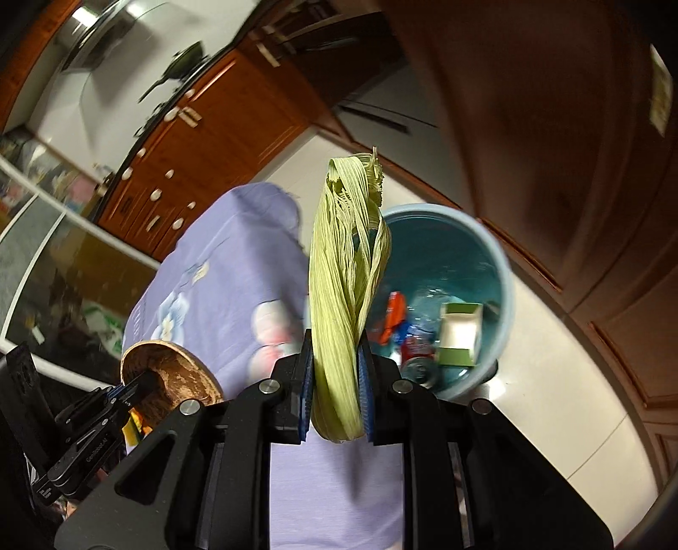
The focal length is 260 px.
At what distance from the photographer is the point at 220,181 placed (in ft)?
4.311

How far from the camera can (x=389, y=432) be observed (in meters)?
0.062

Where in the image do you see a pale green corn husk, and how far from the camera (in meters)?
[343,288], 0.105 meters

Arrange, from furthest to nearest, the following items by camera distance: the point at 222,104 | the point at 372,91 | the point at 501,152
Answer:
the point at 222,104, the point at 372,91, the point at 501,152

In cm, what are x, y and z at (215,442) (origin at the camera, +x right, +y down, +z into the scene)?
(-3.6, 5.1, 6.0)

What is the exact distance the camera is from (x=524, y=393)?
17.59 inches

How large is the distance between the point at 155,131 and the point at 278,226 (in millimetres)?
1123

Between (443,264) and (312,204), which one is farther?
(312,204)

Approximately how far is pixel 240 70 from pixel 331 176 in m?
1.350

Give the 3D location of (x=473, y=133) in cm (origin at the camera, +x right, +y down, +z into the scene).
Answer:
(21.8, -22.0, 32.6)

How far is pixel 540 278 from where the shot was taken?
0.430 m

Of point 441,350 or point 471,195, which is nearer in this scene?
point 441,350

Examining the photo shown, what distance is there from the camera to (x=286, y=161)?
4.706 feet

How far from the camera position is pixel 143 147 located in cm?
95.4

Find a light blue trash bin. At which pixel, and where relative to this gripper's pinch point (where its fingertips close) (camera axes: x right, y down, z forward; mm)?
[495,275], offset (165, -34, 105)

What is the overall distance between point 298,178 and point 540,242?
3.830 feet

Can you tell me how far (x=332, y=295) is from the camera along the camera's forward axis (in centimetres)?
10.4

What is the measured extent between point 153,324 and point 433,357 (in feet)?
1.775

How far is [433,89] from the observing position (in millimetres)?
309
